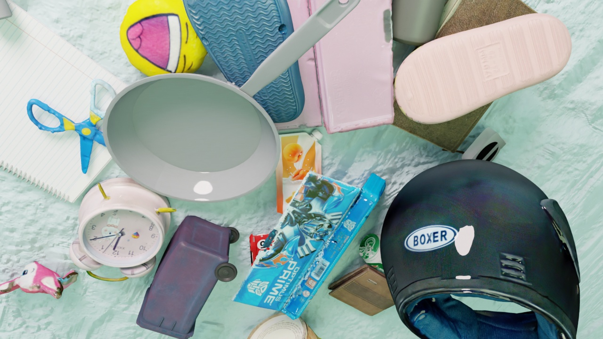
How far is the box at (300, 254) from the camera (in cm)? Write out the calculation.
Endpoints: (374, 173), (282, 312)
True size ~ 24.1 cm
Size in the image = sqrt((374 - 282)**2 + (312 - 173)**2) = 167 px
Focal length ~ 430 px
Depth = focal length * true size / size in the image = 430 * 24.1 / 167 = 62.1 cm
